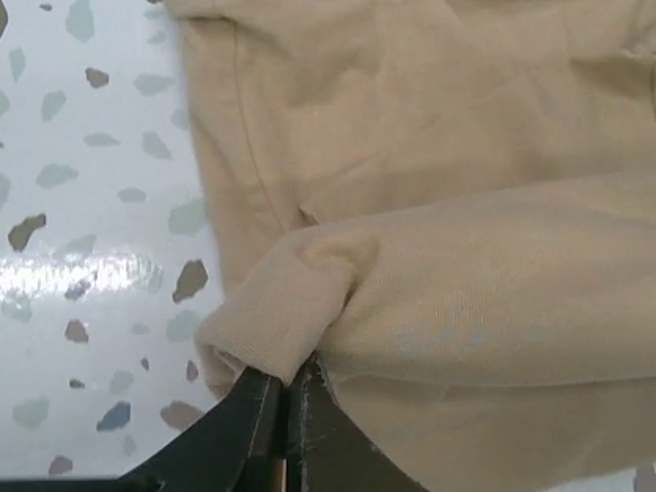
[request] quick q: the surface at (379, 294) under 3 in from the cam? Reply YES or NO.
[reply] NO.
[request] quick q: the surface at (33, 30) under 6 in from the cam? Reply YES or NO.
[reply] NO.
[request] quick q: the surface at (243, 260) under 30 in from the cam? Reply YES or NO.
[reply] YES.
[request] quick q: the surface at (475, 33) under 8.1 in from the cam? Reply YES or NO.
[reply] NO.
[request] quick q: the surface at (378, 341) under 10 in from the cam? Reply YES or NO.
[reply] YES.
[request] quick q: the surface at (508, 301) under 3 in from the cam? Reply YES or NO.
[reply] NO.
